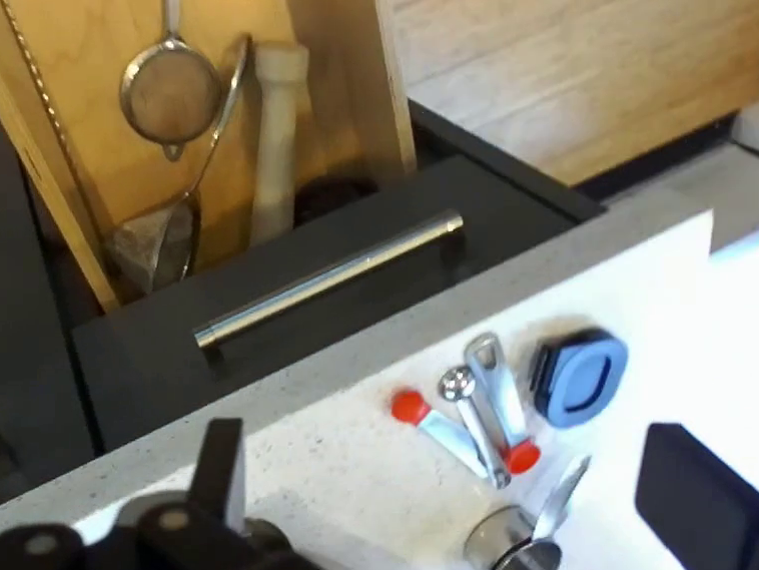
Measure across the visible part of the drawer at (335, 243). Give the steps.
True span ≈ 32.1 cm
Edges: (80, 367), (511, 158)
Span in pixels = √((511 − 80)² + (367 − 158)²) = 479 px
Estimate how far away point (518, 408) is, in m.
0.416
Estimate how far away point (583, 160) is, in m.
1.524
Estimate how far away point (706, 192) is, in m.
1.570
